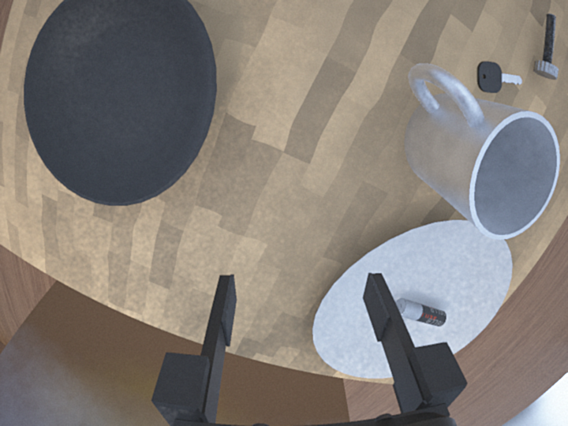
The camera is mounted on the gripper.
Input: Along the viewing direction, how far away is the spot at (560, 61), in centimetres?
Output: 15
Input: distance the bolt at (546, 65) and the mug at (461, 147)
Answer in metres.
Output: 0.15
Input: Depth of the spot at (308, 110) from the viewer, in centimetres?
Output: 19
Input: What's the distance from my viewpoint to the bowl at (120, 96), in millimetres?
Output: 174
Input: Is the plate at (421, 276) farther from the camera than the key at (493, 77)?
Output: yes
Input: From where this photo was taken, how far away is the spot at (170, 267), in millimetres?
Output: 246
